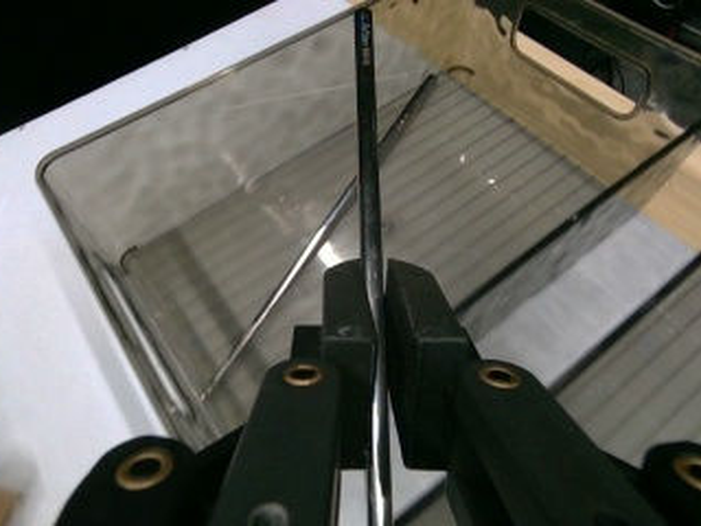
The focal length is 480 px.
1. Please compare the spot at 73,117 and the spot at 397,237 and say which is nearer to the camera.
spot at 397,237
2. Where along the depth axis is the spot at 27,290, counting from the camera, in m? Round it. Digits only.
0.24
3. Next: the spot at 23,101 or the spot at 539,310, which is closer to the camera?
spot at 539,310
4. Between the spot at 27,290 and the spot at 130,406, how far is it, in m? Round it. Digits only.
0.09
